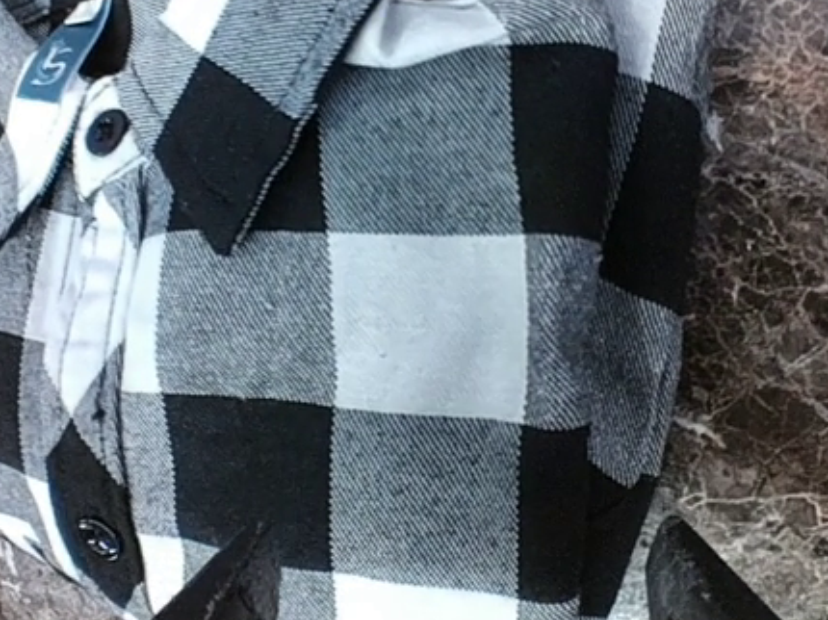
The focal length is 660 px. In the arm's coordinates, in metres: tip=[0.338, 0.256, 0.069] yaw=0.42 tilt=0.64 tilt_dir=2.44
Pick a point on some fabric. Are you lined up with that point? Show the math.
Fabric: pixel (322, 264)
Going straight down, the gripper lands at: (500, 512)
Offset right in the picture ~ -0.034 m
Offset up in the picture ~ 0.047 m
Picture right, in the arm's axes = (cos(yaw), sin(yaw)) = (cos(0.42), sin(0.42)) = (0.913, 0.408)
Picture up, in the arm's axes = (-sin(yaw), cos(yaw)) = (-0.408, 0.913)
Move = offset right * picture right + offset up * picture up = -0.034 * (0.913, 0.408) + 0.047 * (-0.408, 0.913) = (-0.050, 0.029) m
Goal = tip + move = (0.338, 0.256) + (-0.050, 0.029) = (0.288, 0.285) m
Length of the move = sqrt((-0.050)**2 + 0.029**2) = 0.058 m
Lined up (within 0.02 m)? 0.058 >= 0.02, so no
